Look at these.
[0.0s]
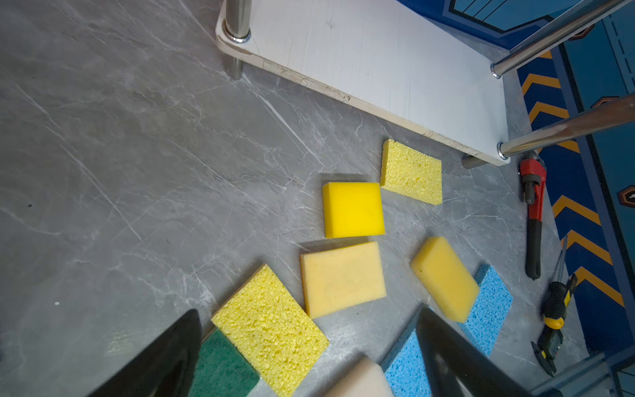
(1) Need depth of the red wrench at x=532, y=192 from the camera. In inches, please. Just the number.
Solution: 19.0
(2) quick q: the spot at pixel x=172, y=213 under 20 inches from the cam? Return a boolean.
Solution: true
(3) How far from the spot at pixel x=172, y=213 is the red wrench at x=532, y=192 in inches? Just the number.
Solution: 26.7
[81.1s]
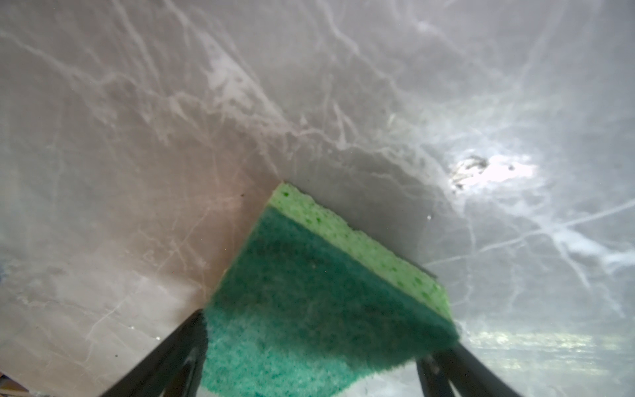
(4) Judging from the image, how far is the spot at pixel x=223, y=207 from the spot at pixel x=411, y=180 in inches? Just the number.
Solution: 2.5
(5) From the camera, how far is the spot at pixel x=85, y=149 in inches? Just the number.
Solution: 3.0
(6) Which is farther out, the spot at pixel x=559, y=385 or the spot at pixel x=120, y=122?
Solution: spot at pixel x=559, y=385
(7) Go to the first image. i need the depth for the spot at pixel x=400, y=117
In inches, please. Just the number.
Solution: 12.4
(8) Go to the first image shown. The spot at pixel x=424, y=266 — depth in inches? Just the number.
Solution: 13.4
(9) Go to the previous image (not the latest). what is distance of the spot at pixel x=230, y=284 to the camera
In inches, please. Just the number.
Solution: 10.0
